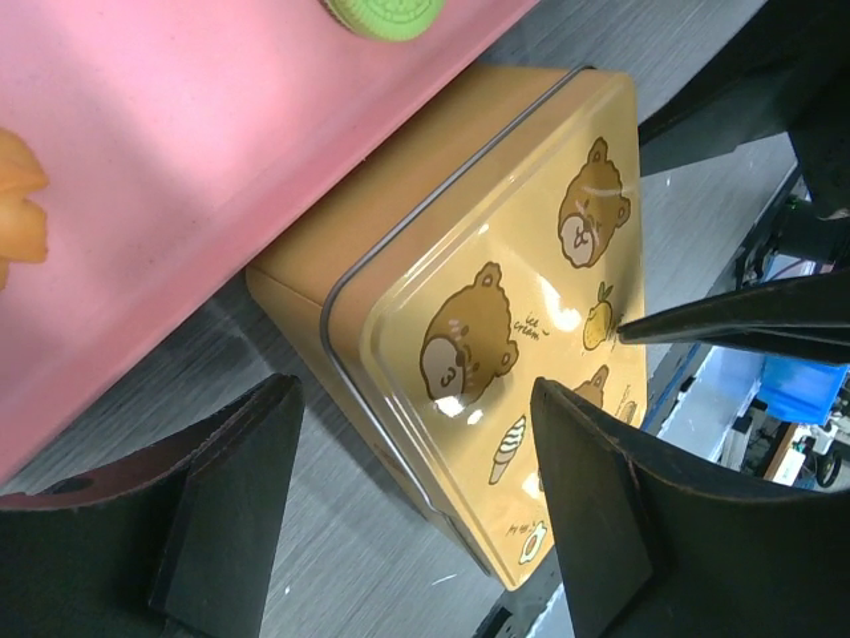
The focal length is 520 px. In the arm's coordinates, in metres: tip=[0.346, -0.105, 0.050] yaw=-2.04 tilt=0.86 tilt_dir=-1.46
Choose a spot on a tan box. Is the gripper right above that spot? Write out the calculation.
Tan box: at (468, 269)
Where the gripper would land: (414, 385)
Offset right in the picture ~ 0.003 m
Offset up in the picture ~ 0.038 m
Picture right, in the arm's axes = (cos(yaw), sin(yaw)) = (cos(-2.04), sin(-2.04)) = (-0.452, -0.892)
Picture up, in the arm's axes = (-sin(yaw), cos(yaw)) = (0.892, -0.452)
Move = offset right * picture right + offset up * picture up = 0.003 * (-0.452, -0.892) + 0.038 * (0.892, -0.452) = (0.033, -0.020) m
Goal = tip + move = (0.346, -0.105) + (0.033, -0.020) = (0.379, -0.125) m
Distance to move = sqrt(0.033**2 + (-0.020)**2) = 0.039 m
Lined up (within 0.02 m)? 0.039 >= 0.02, so no
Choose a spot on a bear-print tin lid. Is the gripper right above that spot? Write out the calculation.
Bear-print tin lid: at (526, 286)
Where the gripper would land: (414, 385)
Offset right in the picture ~ 0.028 m
Offset up in the picture ~ 0.027 m
Picture right, in the arm's axes = (cos(yaw), sin(yaw)) = (cos(-2.04), sin(-2.04)) = (-0.452, -0.892)
Picture up, in the arm's axes = (-sin(yaw), cos(yaw)) = (0.892, -0.452)
Move = offset right * picture right + offset up * picture up = 0.028 * (-0.452, -0.892) + 0.027 * (0.892, -0.452) = (0.011, -0.037) m
Goal = tip + move = (0.346, -0.105) + (0.011, -0.037) = (0.357, -0.142) m
Distance to move = sqrt(0.011**2 + (-0.037)**2) = 0.039 m
Lined up (within 0.02 m)? 0.039 >= 0.02, so no
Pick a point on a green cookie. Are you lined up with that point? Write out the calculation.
Green cookie: at (396, 20)
Where the gripper would land: (414, 385)
Offset right in the picture ~ 0.016 m (measured in the arm's xy plane; from this camera angle, the point appears left of the landing spot)
Offset up in the picture ~ 0.094 m
Picture right, in the arm's axes = (cos(yaw), sin(yaw)) = (cos(-2.04), sin(-2.04)) = (-0.452, -0.892)
Picture up, in the arm's axes = (-sin(yaw), cos(yaw)) = (0.892, -0.452)
Move = offset right * picture right + offset up * picture up = 0.016 * (-0.452, -0.892) + 0.094 * (0.892, -0.452) = (0.077, -0.057) m
Goal = tip + move = (0.346, -0.105) + (0.077, -0.057) = (0.423, -0.162) m
Distance to move = sqrt(0.077**2 + (-0.057)**2) = 0.096 m
Lined up (within 0.02 m)? 0.096 >= 0.02, so no
